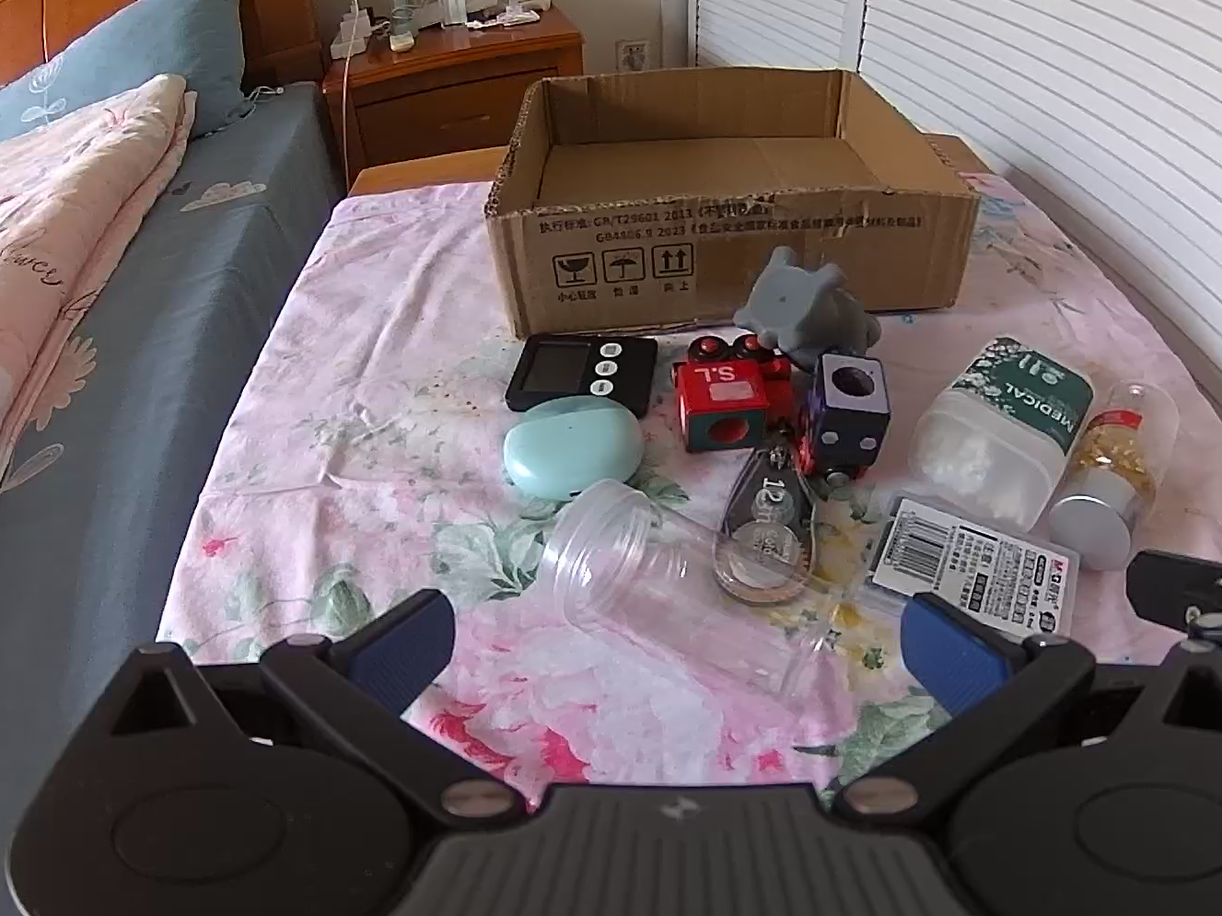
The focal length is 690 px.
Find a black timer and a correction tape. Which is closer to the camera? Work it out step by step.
Black timer: at (582, 374), depth ≈ 33.0 cm
Correction tape: at (766, 535), depth ≈ 26.1 cm
Comparison: 26.1 < 33.0
Closer: correction tape
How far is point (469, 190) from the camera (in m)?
0.49
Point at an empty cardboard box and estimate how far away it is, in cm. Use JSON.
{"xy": [734, 249], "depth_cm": 33.1}
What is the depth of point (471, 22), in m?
1.14
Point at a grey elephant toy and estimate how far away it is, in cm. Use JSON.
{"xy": [812, 309], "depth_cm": 28.0}
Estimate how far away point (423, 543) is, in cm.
27.3
